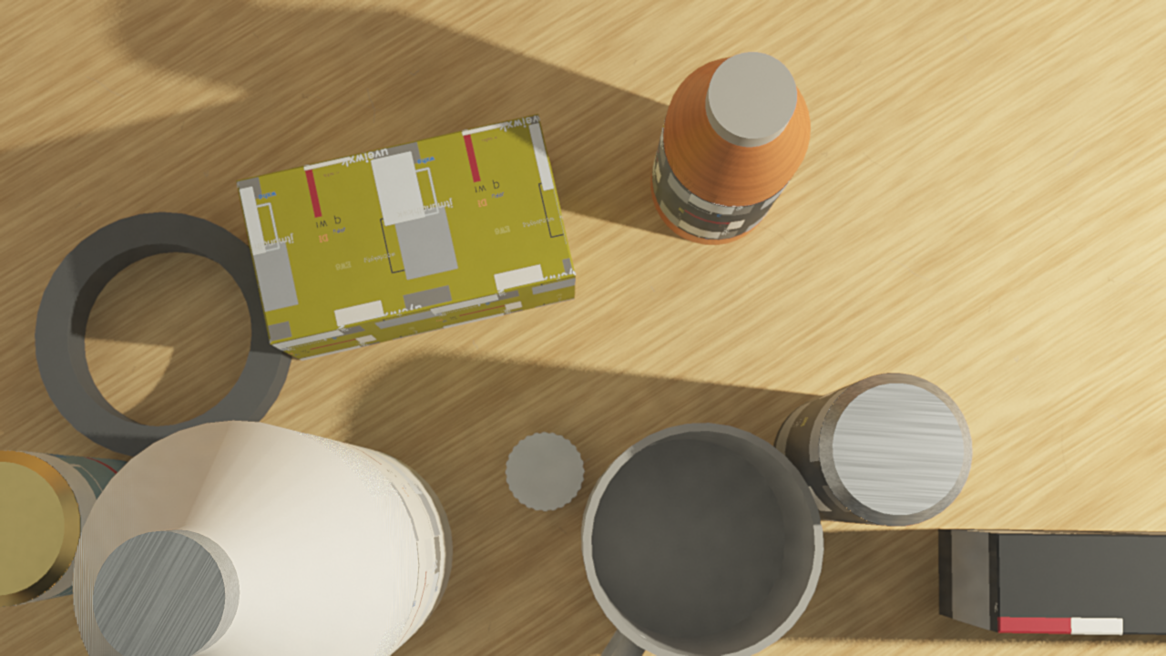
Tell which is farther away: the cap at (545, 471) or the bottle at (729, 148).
The cap is farther.
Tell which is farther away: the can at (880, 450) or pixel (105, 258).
Pixel (105, 258) is farther.
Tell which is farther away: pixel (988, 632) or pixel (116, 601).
Pixel (988, 632) is farther.
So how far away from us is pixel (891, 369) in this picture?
Pixel (891, 369) sits about 677mm away.
